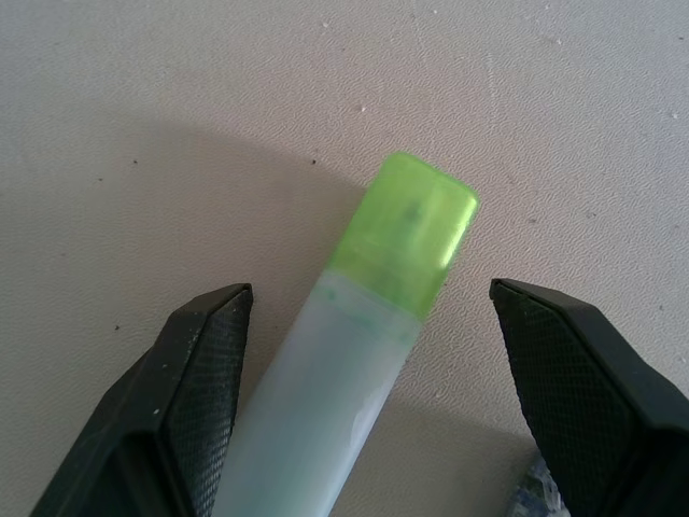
- From where this photo was taken, how far away is pixel column 570, row 416?
A: 134 mm
B: 69 mm
C: 259 mm
- B: 69 mm
- From where this photo was taken, how far away is pixel column 160, row 375?
A: 63 mm
B: 124 mm
- A: 63 mm
- From where this photo was taken, how far away is pixel column 595, row 418?
A: 63 mm
B: 100 mm
- A: 63 mm
- From where this photo was taken, how far away is pixel column 328, row 252?
A: 61 mm
B: 104 mm
- B: 104 mm
- From where this photo was taken, how far away is pixel column 247, row 167?
A: 69 mm
B: 107 mm
- B: 107 mm
